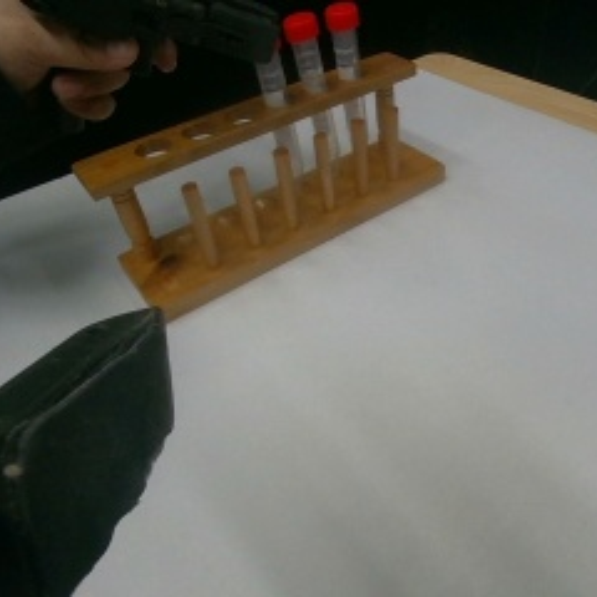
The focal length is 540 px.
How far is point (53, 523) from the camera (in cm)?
6.0
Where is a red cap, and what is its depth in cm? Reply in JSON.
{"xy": [302, 31], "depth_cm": 33.6}
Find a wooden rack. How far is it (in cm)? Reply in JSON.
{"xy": [185, 267], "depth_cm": 34.9}
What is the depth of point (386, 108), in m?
0.400
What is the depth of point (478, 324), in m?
0.319
